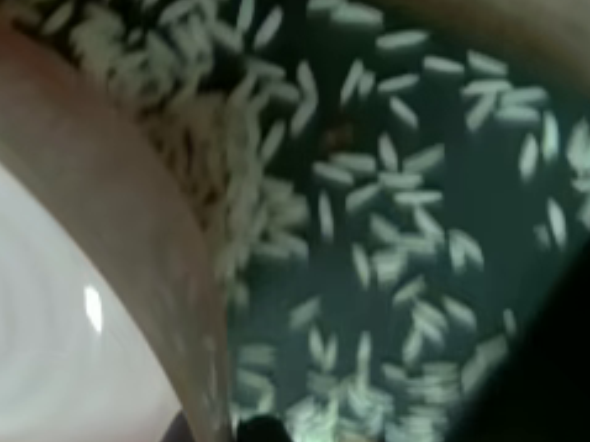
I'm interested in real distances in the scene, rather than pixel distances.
(1) How far from point <238, 208> is point <341, 191>?
Solution: 0.017 meters
(2) How far from the camera would you say point <411, 164> is?
A) 0.265 meters
B) 0.555 meters
C) 0.061 meters
D) 0.127 meters
Solution: D
(3) How much distance separates the camera from point <297, 176>?
A) 0.129 meters
B) 0.228 meters
Solution: A
(4) camera to point <504, 137> distance pls
A) 0.124 meters
B) 0.209 meters
Solution: A
(5) Find the distance between point <344, 381> and the camera.
A) 0.148 meters
B) 0.294 meters
Solution: A
